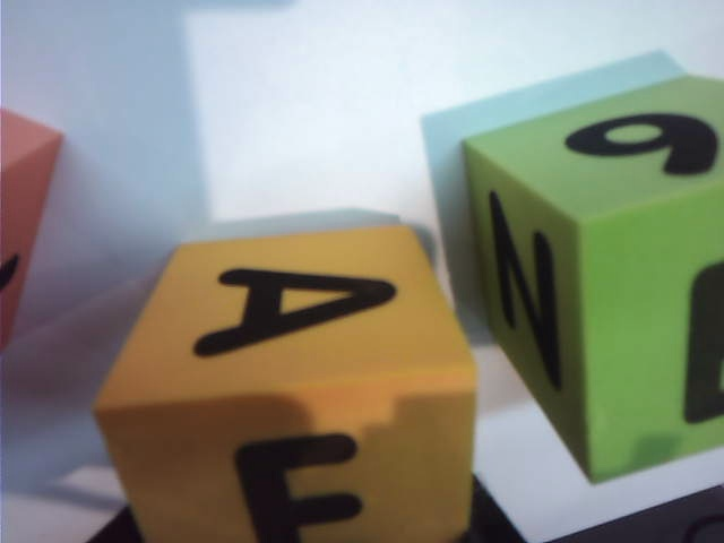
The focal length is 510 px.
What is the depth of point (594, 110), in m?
0.103
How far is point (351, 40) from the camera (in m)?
0.096
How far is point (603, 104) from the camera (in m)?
0.105
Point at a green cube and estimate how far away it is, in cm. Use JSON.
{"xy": [611, 284], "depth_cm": 6.9}
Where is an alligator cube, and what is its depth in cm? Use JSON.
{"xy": [295, 373], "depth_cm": 7.0}
